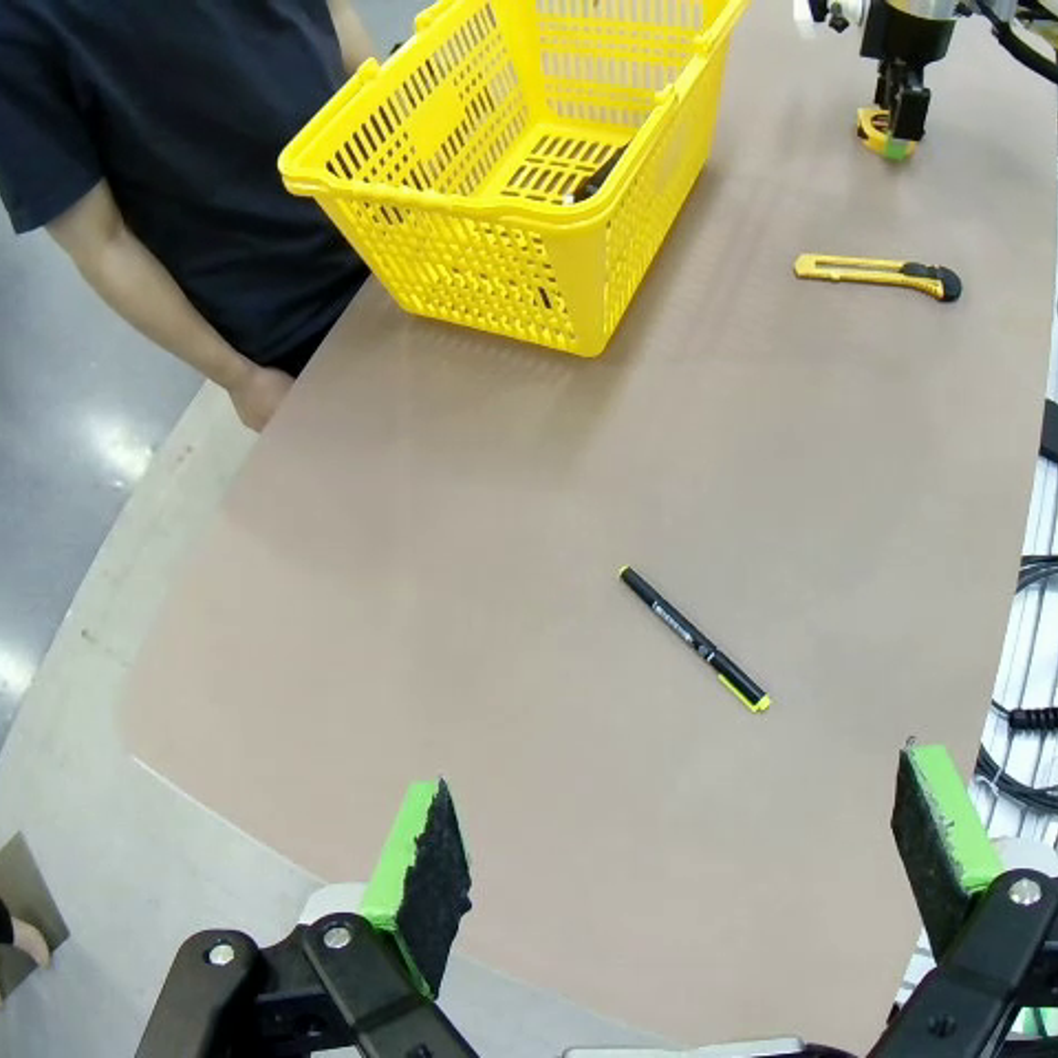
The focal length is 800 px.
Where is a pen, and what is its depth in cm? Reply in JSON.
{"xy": [728, 671], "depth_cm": 50.2}
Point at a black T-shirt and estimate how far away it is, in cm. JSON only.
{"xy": [170, 100], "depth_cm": 56.5}
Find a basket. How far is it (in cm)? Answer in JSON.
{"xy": [455, 155], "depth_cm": 65.4}
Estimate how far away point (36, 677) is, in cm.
149.2
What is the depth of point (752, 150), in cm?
72.2
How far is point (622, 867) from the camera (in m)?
0.461
